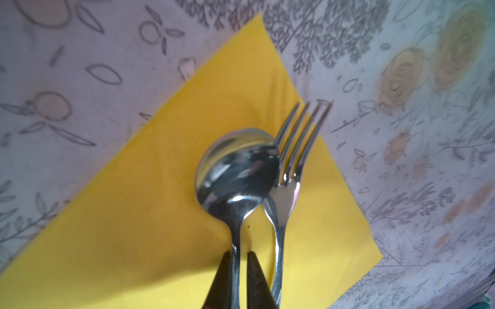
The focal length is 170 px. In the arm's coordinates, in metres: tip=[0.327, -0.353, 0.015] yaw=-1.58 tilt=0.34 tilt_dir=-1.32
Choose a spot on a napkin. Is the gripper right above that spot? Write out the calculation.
Napkin: at (133, 247)
Going straight down, the gripper lands at: (236, 256)
Gap right in the picture ≈ -0.047 m
Gap up in the picture ≈ 0.023 m
Picture right, in the arm's axes = (cos(yaw), sin(yaw)) = (cos(-1.58), sin(-1.58)) = (-0.009, -1.000)
Picture up, in the arm's axes = (-sin(yaw), cos(yaw)) = (1.000, -0.009)
Move = gap right · picture right + gap up · picture up = -0.047 · (-0.009, -1.000) + 0.023 · (1.000, -0.009) = (0.023, 0.047) m
Goal = tip + move = (0.327, -0.353) + (0.023, 0.047) = (0.350, -0.306) m
Distance to move = √(0.023² + 0.047²) = 0.052 m
Lined up (within 0.02 m)? 0.052 ≥ 0.02, so no
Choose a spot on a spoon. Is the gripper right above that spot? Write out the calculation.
Spoon: at (231, 180)
Going straight down, the gripper lands at: (236, 256)
Gap right in the picture ≈ -0.005 m
Gap up in the picture ≈ 0.050 m
Picture right, in the arm's axes = (cos(yaw), sin(yaw)) = (cos(-1.58), sin(-1.58)) = (-0.009, -1.000)
Picture up, in the arm's axes = (-sin(yaw), cos(yaw)) = (1.000, -0.009)
Move = gap right · picture right + gap up · picture up = -0.005 · (-0.009, -1.000) + 0.050 · (1.000, -0.009) = (0.050, 0.005) m
Goal = tip + move = (0.327, -0.353) + (0.050, 0.005) = (0.377, -0.348) m
Distance to move = √(0.050² + 0.005²) = 0.050 m
Lined up (within 0.02 m)? 0.050 ≥ 0.02, so no
